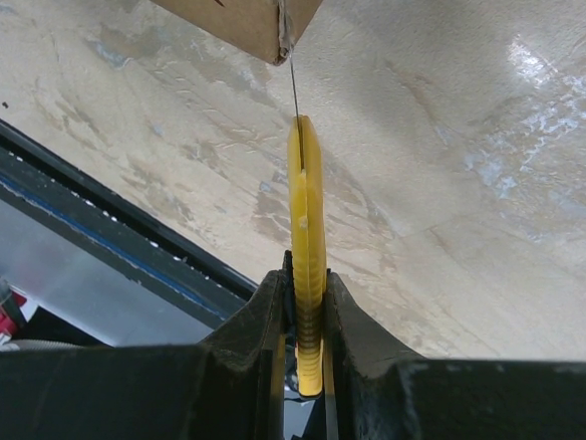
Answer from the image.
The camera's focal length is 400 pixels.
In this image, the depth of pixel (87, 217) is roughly thirty-eight centimetres.
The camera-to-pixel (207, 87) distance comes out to twenty centimetres.
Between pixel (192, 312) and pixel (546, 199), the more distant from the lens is pixel (192, 312).
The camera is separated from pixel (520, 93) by fourteen centimetres.
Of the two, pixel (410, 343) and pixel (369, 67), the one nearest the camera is pixel (369, 67).
